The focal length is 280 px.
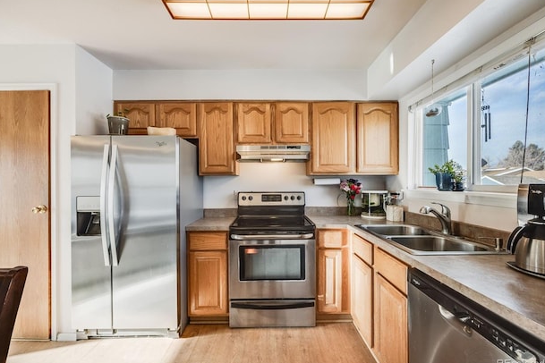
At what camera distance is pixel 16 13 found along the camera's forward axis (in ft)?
6.35

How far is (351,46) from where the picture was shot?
7.88ft

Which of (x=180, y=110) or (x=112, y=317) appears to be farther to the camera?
(x=180, y=110)

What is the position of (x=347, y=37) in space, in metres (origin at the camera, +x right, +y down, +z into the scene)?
(0.59, -1.14, 2.25)

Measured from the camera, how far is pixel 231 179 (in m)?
3.18

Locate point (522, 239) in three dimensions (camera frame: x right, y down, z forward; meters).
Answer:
(0.99, 0.23, 1.14)

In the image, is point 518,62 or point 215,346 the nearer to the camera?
point 518,62

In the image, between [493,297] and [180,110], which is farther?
[180,110]

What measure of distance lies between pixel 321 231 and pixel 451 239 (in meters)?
1.03

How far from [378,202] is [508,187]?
4.61ft

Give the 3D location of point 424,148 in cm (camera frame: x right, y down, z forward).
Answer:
(142, -31, 267)

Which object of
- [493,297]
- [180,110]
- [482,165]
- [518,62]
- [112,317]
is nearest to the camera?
[493,297]

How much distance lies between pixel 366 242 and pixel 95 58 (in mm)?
2889

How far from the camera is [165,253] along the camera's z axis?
2290 millimetres

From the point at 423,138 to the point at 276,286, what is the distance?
6.33 feet

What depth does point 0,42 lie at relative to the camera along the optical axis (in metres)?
2.29

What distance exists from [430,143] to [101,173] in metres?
2.83

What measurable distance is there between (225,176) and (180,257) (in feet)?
3.58

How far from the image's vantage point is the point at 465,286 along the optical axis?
1.03 m

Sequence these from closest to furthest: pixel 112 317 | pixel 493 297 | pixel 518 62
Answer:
pixel 493 297 → pixel 518 62 → pixel 112 317

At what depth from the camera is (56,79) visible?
233 cm

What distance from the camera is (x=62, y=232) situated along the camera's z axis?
7.64 ft

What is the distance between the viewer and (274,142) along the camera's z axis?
9.47 ft
